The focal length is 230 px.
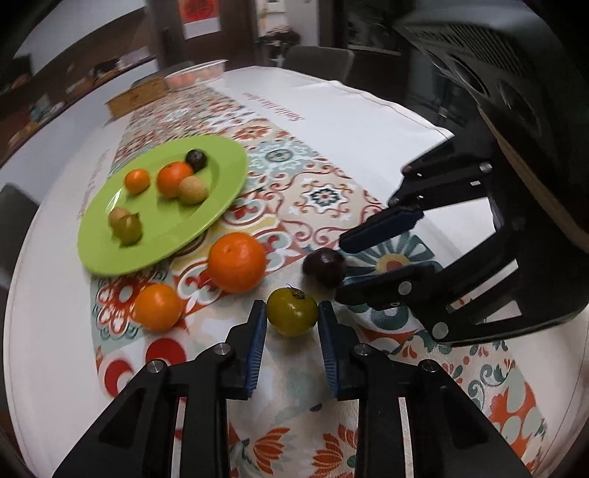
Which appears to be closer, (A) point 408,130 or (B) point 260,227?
(B) point 260,227

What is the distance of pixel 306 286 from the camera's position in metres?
0.153

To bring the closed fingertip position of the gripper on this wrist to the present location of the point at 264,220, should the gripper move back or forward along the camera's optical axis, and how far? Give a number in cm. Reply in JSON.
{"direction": "forward", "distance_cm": 6.0}

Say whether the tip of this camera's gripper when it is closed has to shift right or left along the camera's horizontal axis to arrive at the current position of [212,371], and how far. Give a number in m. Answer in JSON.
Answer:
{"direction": "left", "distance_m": 0.026}

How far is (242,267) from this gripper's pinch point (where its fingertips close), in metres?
0.038

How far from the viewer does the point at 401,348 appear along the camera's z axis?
4.83 inches

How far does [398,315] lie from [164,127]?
0.518 meters

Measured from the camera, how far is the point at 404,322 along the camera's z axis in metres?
0.132

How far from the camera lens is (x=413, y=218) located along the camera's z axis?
0.118 m

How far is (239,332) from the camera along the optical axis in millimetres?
92

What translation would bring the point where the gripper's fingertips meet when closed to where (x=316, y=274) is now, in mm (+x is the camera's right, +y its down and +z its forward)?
(16, -19, 9)

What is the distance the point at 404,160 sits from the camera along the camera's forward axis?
24.7 centimetres

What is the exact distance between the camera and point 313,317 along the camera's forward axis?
0.116 metres

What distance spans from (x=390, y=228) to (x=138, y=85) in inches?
39.44

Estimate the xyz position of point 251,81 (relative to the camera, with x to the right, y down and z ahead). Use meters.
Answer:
(-0.127, -0.528, 0.559)

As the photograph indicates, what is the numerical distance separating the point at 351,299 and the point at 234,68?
2.502 meters

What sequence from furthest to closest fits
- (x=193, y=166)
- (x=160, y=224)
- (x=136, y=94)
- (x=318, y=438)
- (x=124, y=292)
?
(x=136, y=94)
(x=193, y=166)
(x=160, y=224)
(x=124, y=292)
(x=318, y=438)

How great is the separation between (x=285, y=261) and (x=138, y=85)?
95.8cm

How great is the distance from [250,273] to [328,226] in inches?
3.21

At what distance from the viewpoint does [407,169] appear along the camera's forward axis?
0.127 metres

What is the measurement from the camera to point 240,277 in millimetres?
131

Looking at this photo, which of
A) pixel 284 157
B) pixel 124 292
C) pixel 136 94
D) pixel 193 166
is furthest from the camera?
pixel 136 94

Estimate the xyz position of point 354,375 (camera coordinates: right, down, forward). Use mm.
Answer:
(22, 44, 68)

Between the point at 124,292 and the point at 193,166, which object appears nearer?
the point at 124,292

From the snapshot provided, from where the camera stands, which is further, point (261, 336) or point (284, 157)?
point (284, 157)

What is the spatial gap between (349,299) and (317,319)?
0.075 feet

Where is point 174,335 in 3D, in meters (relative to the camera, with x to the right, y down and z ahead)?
(-0.081, 0.059, 0.134)
